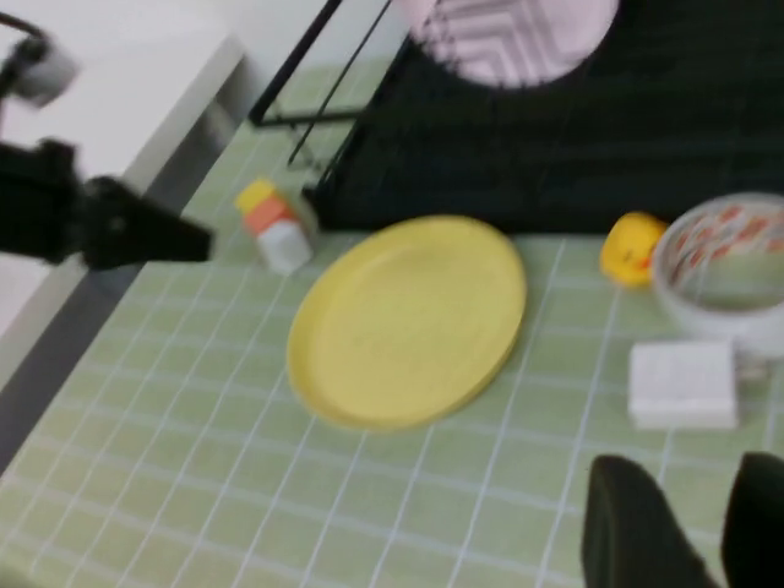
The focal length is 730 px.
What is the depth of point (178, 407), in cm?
60.0
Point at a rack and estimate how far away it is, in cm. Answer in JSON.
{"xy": [589, 147], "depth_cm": 52.0}
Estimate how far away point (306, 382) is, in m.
0.534
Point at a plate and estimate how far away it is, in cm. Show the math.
Location: (410, 319)
Endpoints: (300, 398), (519, 252)
Size in the image = sqrt((519 - 300)**2 + (398 - 252)**2) = 263 px
Physical size ~ 18.5 cm
Depth = focal length * physical size / size in the image = 730 * 18.5 / 263 = 51.3 cm
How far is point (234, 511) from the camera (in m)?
0.505
